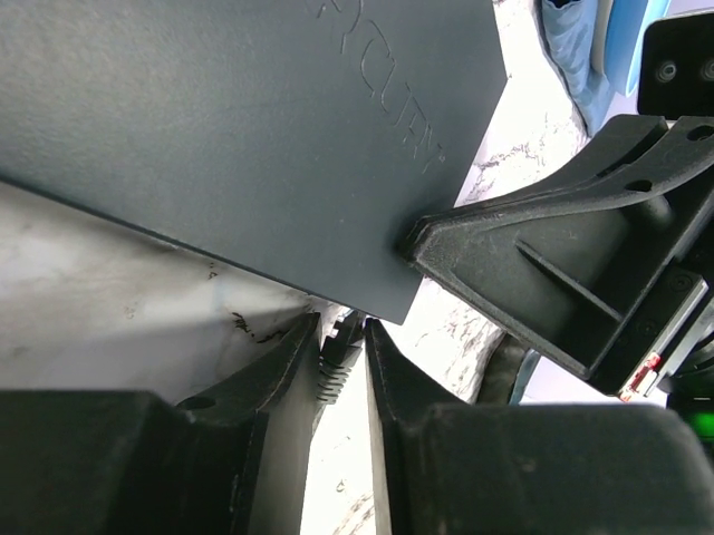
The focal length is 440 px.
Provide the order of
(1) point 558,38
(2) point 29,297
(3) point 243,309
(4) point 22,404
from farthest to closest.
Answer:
1. (1) point 558,38
2. (3) point 243,309
3. (2) point 29,297
4. (4) point 22,404

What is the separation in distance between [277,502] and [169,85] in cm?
6.6

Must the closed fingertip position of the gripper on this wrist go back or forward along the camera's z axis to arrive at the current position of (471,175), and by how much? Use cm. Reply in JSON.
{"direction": "forward", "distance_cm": 8.9}

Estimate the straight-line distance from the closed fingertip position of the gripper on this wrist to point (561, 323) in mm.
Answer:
78

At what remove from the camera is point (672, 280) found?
0.144 metres

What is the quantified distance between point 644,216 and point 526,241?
47mm

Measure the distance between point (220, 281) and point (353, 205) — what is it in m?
0.039

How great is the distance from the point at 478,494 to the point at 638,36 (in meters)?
0.400

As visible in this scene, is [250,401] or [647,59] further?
[647,59]

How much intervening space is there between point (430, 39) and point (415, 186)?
0.038m

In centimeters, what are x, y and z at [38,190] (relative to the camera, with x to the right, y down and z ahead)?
(-3.5, -0.9, 4.8)

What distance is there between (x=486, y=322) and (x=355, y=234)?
0.331 metres

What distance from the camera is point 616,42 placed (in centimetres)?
33.7

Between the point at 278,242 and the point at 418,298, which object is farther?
the point at 418,298

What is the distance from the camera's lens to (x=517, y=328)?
13.7 cm

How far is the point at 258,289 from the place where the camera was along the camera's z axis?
0.403 ft

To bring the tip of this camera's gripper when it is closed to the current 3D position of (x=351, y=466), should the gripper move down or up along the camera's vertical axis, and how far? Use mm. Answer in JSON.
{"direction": "down", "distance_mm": 87}

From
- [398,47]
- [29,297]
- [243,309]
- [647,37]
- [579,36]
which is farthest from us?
[579,36]

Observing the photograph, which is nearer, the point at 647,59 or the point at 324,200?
the point at 324,200

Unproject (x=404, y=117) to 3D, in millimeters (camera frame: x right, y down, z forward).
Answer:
(11, -39, 109)

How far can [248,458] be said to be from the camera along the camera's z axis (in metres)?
0.054

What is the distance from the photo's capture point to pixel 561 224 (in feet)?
0.455

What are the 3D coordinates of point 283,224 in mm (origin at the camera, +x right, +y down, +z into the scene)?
(-15, -9, 85)

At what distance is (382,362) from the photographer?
0.100 metres

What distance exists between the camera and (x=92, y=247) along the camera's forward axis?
8.0 centimetres

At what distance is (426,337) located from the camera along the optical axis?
0.889ft

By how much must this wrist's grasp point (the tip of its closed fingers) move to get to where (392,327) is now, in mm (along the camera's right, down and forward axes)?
(22, 8, 68)
